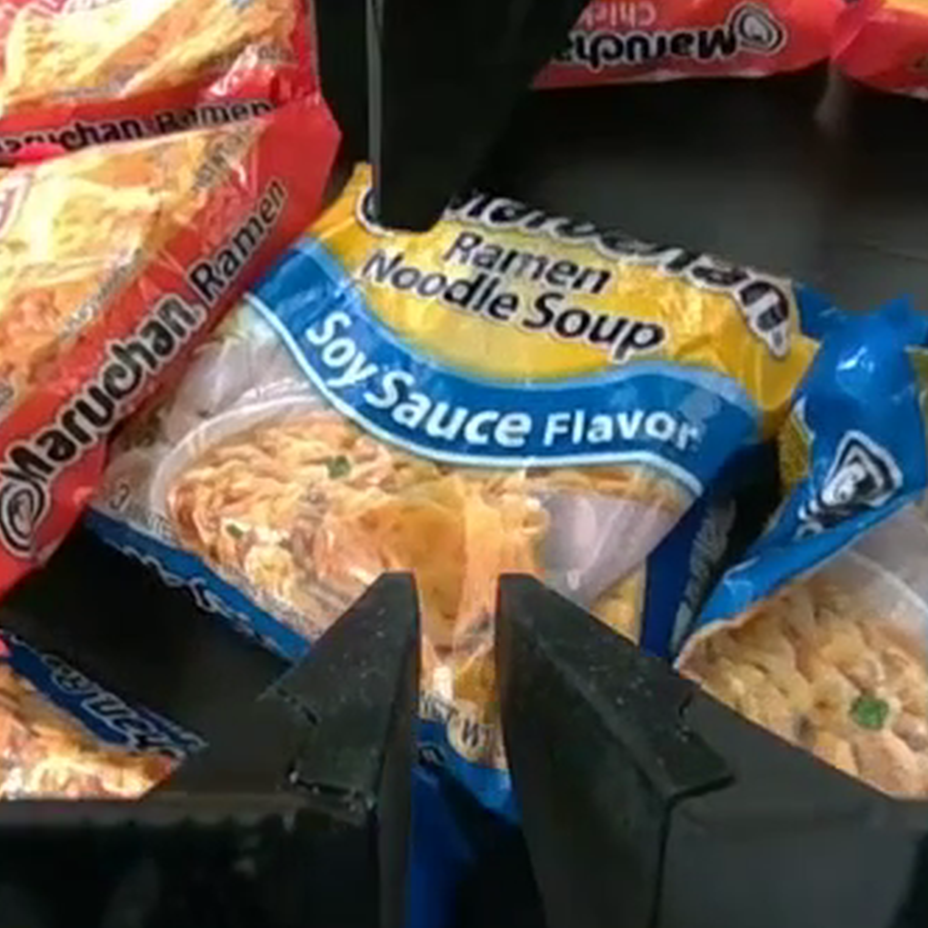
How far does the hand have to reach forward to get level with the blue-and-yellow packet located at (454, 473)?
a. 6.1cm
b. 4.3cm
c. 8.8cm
b

